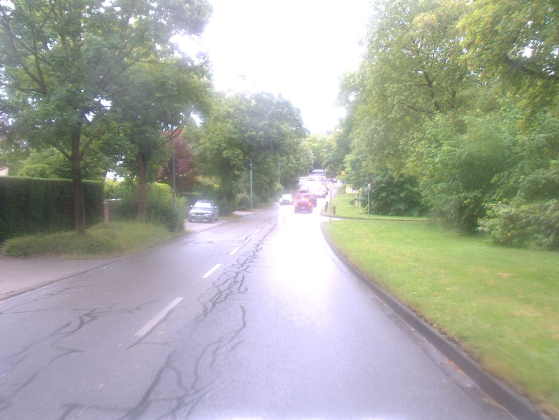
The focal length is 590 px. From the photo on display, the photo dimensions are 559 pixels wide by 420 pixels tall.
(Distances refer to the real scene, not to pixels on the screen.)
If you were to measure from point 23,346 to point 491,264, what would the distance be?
31.1ft

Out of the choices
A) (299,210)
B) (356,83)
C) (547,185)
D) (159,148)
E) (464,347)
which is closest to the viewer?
(464,347)

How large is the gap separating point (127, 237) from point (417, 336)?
56.5 ft

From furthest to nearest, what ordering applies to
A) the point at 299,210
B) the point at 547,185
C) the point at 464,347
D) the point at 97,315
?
1. the point at 299,210
2. the point at 547,185
3. the point at 97,315
4. the point at 464,347

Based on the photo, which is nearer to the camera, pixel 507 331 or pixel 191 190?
pixel 507 331

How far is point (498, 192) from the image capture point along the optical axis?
69.8 ft

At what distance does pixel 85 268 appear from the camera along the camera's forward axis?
1611 cm

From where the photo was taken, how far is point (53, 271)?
15.3 m

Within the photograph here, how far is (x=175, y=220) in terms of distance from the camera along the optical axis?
2850 cm

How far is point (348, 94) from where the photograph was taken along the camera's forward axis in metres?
40.8

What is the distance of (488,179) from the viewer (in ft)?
77.7

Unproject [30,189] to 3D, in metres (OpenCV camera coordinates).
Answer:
(-9.96, -0.77, 23.55)

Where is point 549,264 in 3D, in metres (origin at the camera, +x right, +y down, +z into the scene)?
(5.78, 1.12, 12.51)

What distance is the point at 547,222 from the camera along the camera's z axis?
17.2 m

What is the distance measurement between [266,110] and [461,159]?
31.0 meters

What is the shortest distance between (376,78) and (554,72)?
20412 mm

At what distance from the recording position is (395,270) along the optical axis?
12.8 meters

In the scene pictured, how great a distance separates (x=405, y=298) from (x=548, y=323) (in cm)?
275

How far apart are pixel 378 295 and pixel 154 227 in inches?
666

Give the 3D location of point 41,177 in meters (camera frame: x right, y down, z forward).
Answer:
(-12.00, -1.54, 29.59)

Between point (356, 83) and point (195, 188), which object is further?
point (195, 188)

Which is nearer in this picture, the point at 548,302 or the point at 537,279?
the point at 548,302

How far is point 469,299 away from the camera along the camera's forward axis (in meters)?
8.67
